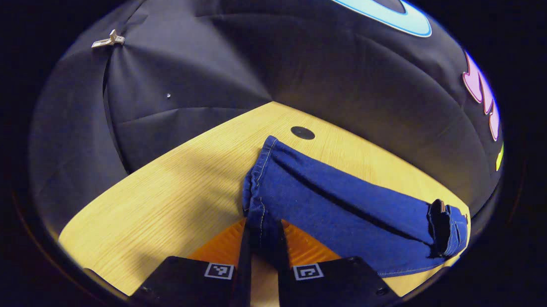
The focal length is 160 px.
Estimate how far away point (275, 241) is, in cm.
11.9
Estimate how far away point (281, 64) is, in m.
0.327
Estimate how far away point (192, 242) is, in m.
0.109
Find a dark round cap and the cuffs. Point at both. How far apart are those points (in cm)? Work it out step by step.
Dark round cap: pixel (303, 133), depth ≈ 31.6 cm
Cuffs: pixel (259, 206), depth ≈ 15.3 cm
Offset in the image plane ≈ 13.9 cm
Depth offset = 31.6 - 15.3 = 16.3 cm
Straight-line distance = √(offset in the image plane² + depth offset²) = √(13.9² + 16.3²) = 21.4 cm
